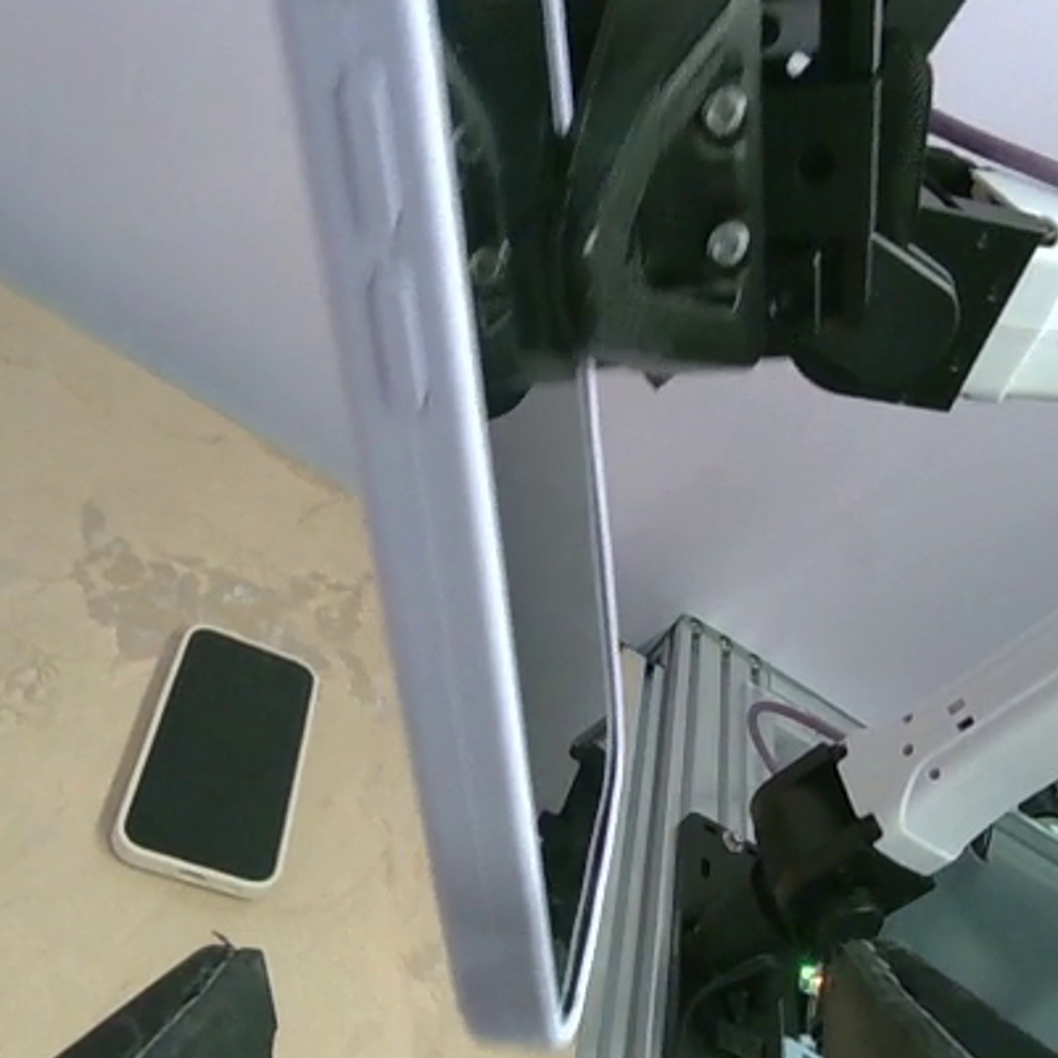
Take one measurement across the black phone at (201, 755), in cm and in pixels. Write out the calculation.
Real span ≈ 7.3 cm
Edge pixels: (149, 738), (297, 787)
Span in pixels = √((297 − 149)² + (787 − 738)²) = 156 px
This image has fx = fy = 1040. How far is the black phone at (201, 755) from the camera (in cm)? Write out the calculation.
Distance from the camera = focal length × real span ÷ span in pixels = 1040 × 7.3 ÷ 156 = 48.7 cm
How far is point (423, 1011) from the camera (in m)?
0.472
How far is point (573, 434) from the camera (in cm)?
14.9
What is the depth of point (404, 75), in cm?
7.4
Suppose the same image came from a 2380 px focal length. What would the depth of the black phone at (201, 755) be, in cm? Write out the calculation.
Distance from the camera = focal length × real span ÷ span in pixels = 2380 × 7.3 ÷ 156 = 111.4 cm
